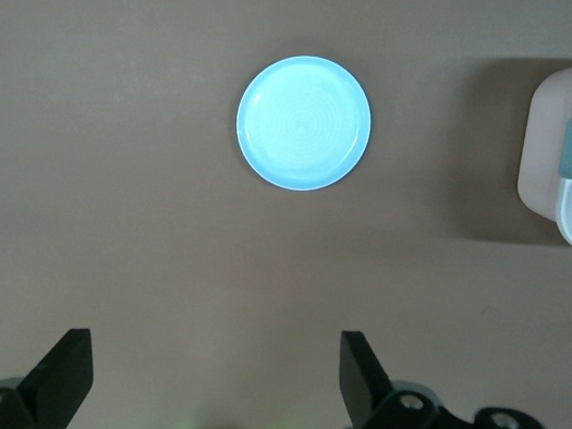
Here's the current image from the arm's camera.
How about the light blue plate at (302, 119), does it exceed 0.092 meters across?
Options: No | Yes
Answer: Yes
i need the depth for the light blue plate at (302, 119)
Options: 0.601 meters | 1.041 meters
Answer: 0.601 meters
